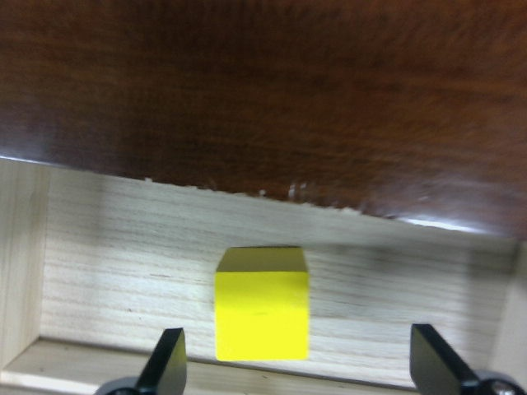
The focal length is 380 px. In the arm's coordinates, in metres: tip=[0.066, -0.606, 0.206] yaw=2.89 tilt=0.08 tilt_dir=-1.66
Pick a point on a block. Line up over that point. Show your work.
Block: at (262, 283)
Spot straight below the gripper: (291, 304)
Offset right in the image ≈ -0.014 m
Offset up in the image ≈ 0.012 m
Image right, in the arm's axes = (cos(yaw), sin(yaw)) = (cos(2.89), sin(2.89)) = (-0.969, 0.249)
Image up, in the arm's axes = (-sin(yaw), cos(yaw)) = (-0.249, -0.969)
Move = offset right × image right + offset up × image up = -0.014 × (-0.969, 0.249) + 0.012 × (-0.249, -0.969) = (0.011, -0.015) m
New position = tip + move = (0.066, -0.606) + (0.011, -0.015) = (0.077, -0.621) m
Length of the move = √(0.011² + (-0.015)²) = 0.019 m
Lined up already (within 0.02 m)? 0.019 < 0.02, so yes
